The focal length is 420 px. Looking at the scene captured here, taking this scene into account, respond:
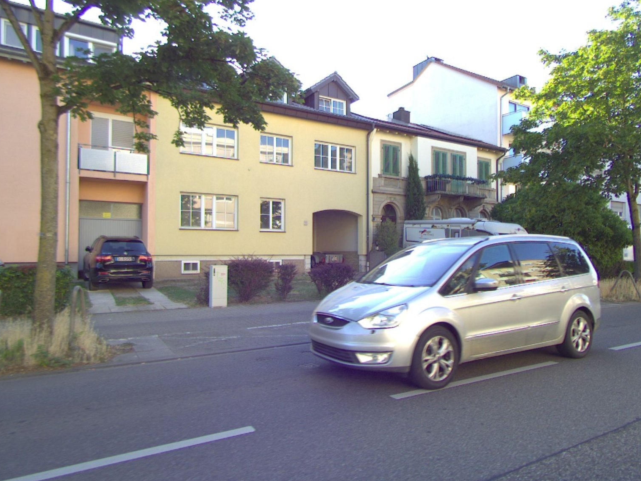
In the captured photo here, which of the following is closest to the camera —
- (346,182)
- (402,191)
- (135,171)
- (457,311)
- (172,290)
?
(457,311)

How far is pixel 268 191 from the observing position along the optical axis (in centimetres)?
1949

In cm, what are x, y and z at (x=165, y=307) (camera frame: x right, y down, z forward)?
(-363, 152, 967)

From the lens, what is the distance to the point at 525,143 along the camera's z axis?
14.3 m

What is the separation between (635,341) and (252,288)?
27.5 feet

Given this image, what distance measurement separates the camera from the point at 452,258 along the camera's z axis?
279 inches

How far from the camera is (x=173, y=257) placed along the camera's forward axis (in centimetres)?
1731

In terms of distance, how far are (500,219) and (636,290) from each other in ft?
18.2

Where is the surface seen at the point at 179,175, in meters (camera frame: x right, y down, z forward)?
(-5.94, -2.64, 17.37)

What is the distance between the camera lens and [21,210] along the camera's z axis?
14436 millimetres

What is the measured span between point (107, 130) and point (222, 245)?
6.51 m

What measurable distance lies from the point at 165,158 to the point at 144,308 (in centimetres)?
917

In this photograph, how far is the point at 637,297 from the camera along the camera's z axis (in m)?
14.1

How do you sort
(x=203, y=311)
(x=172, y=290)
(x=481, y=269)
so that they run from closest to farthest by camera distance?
(x=481, y=269) < (x=203, y=311) < (x=172, y=290)

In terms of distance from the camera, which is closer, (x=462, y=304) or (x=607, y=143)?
(x=462, y=304)

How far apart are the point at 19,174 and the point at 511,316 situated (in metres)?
16.2

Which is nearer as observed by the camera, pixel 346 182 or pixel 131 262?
pixel 131 262

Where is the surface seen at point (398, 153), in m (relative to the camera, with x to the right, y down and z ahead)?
(4.42, -4.77, 23.96)

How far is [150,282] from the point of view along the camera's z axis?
1426 centimetres

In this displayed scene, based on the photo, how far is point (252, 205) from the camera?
62.6 feet

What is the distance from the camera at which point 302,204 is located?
20.5 metres

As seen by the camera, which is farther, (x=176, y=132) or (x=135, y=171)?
(x=135, y=171)

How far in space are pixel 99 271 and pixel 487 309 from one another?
36.6 feet
